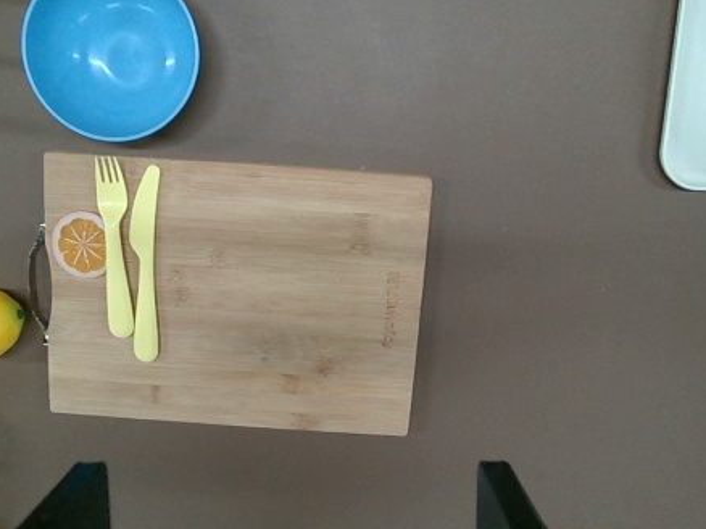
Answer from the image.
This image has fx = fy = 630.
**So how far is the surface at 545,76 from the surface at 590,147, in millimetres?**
about 73 mm

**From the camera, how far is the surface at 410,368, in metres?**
about 0.566 m

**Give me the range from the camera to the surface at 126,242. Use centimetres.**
about 52.8 cm

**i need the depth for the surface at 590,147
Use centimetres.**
about 53.7 cm

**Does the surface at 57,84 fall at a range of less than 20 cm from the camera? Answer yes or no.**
no

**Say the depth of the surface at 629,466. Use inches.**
about 23.8 in

